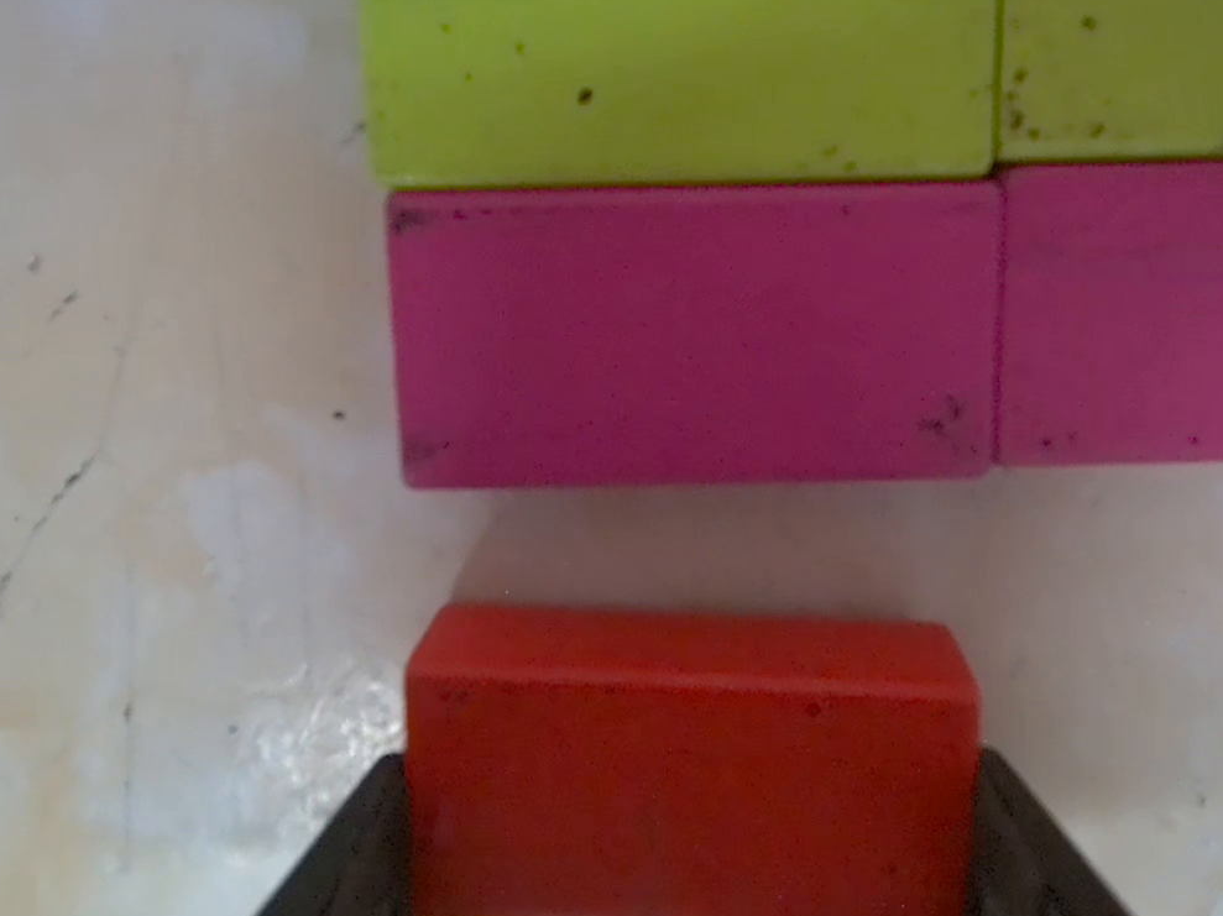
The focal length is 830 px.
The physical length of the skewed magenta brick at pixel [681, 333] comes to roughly 60 millimeters.
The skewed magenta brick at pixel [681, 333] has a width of 27 millimeters.
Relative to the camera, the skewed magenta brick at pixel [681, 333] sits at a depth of 83 millimeters.
